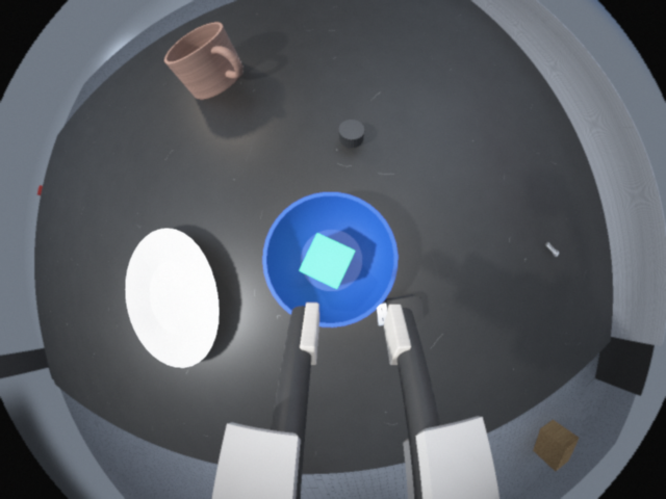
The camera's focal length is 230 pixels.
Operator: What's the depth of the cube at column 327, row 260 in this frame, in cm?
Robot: ~16.0 centimeters.
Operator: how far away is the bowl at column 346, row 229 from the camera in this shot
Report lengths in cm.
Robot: ~19.1 centimeters.
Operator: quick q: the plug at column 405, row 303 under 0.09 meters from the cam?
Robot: No.
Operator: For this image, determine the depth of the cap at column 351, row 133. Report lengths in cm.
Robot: ~18.8 centimeters.
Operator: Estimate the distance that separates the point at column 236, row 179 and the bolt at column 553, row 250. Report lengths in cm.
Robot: ~36.4 centimeters.
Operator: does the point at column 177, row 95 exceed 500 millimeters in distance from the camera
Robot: No.
